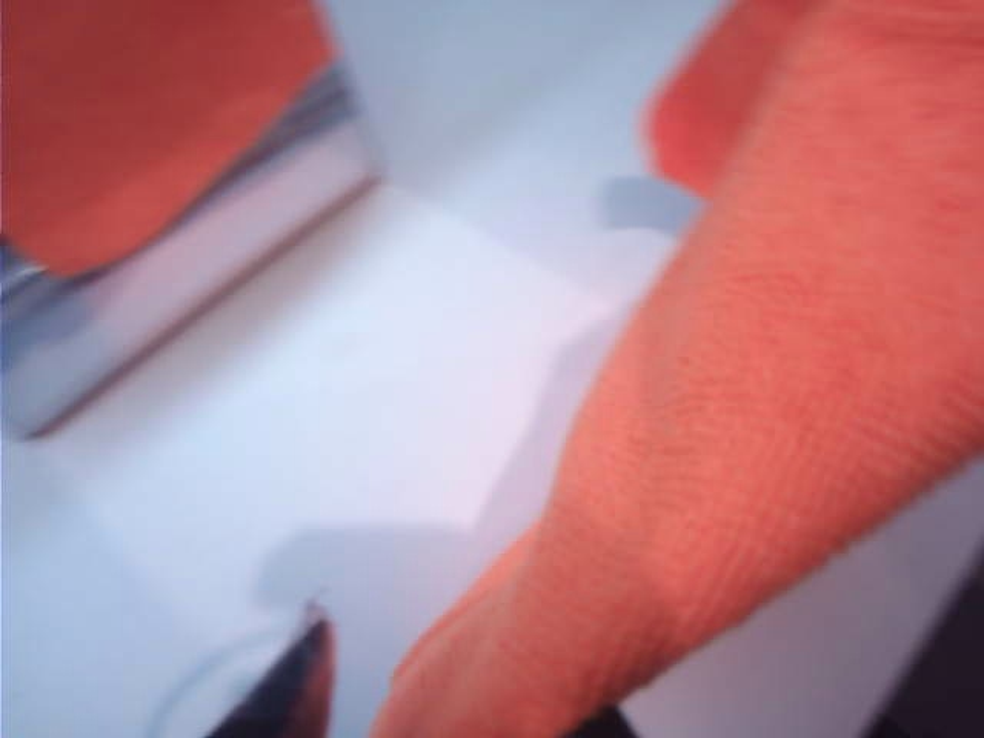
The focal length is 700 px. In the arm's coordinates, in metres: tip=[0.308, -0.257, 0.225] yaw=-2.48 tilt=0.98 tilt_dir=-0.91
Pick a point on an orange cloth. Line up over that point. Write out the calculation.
Orange cloth: pixel (791, 388)
Going straight down, the gripper lands at: (476, 701)
Gap right in the image ≈ 0.050 m
Gap up in the image ≈ 0.035 m
Image right, in the arm's axes = (cos(yaw), sin(yaw)) = (cos(-2.48), sin(-2.48)) = (-0.789, -0.614)
Image up, in the arm's axes = (-sin(yaw), cos(yaw)) = (0.614, -0.789)
Move = gap right × image right + gap up × image up = 0.050 × (-0.789, -0.614) + 0.035 × (0.614, -0.789) = (-0.018, -0.058) m
New position = tip + move = (0.308, -0.257) + (-0.018, -0.058) = (0.290, -0.315) m
Length of the move = √((-0.018)² + (-0.058)²) = 0.061 m
Lined up already (within 0.02 m)? 0.061 ≥ 0.02, so no
